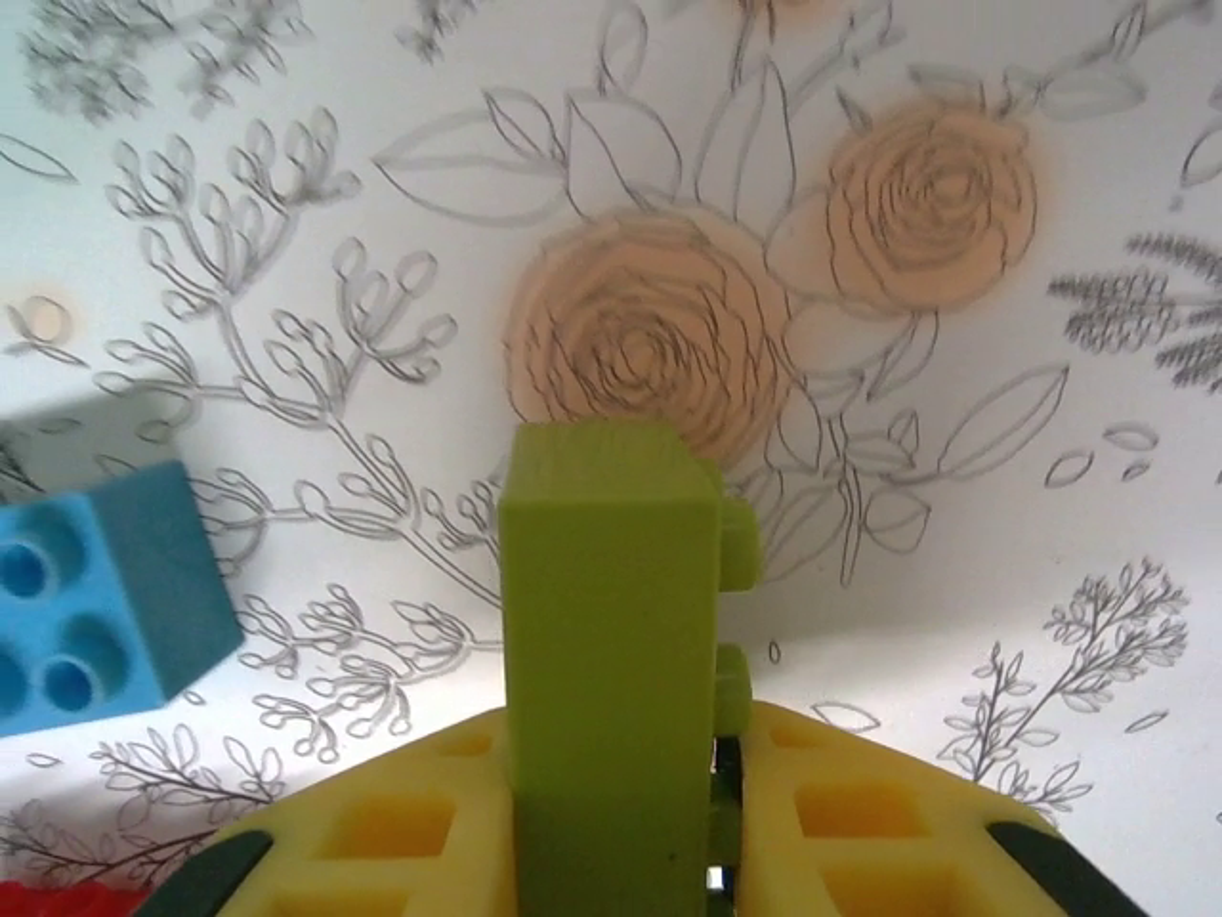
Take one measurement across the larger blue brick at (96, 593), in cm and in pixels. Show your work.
True size ~ 3.1 cm
Endpoints: (69, 493), (129, 714)
Apparent size = sqrt((129 - 69)**2 + (714 - 493)**2) = 229 px
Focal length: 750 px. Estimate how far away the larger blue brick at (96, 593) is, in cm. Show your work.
Distance from the camera = focal length * true size / apparent size = 750 * 3.1 / 229 = 10.2 cm
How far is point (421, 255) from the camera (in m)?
0.103
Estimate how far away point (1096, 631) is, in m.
0.105
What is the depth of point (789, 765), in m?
0.073
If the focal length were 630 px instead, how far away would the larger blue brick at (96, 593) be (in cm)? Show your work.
Distance from the camera = focal length * true size / apparent size = 630 * 3.1 / 229 = 8.5 cm
